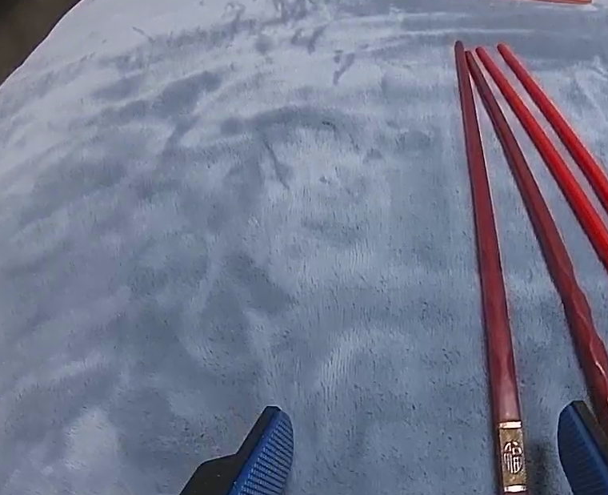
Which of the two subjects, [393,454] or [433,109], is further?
[433,109]

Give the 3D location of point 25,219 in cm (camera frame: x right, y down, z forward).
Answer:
(-11.9, -1.3, 18.4)

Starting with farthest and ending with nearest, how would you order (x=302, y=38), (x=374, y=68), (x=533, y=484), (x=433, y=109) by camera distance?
(x=302, y=38) → (x=374, y=68) → (x=433, y=109) → (x=533, y=484)

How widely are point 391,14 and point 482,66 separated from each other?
0.245ft

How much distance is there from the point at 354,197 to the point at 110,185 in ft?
0.326

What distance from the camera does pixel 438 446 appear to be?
0.121 metres

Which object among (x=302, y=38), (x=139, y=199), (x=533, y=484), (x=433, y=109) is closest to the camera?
(x=533, y=484)

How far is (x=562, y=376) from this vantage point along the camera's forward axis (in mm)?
128

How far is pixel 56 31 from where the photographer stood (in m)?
0.333

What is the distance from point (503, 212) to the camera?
16.7cm

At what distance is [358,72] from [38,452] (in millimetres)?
206

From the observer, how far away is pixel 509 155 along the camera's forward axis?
0.605 ft

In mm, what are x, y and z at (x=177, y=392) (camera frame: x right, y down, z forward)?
(-39, 41, 138)

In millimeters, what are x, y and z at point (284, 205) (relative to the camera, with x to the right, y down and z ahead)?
(-7, -15, 176)

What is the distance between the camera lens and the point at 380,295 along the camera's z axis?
151 millimetres

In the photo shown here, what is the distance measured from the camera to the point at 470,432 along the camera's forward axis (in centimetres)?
12.2

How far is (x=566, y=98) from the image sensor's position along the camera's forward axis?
21.0 centimetres

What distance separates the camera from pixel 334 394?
0.438 feet

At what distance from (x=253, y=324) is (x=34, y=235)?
0.340 ft

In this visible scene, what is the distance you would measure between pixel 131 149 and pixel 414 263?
0.130 m

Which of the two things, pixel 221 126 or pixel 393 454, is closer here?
pixel 393 454

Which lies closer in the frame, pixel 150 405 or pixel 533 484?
pixel 533 484

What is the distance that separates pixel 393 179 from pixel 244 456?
11.7 cm
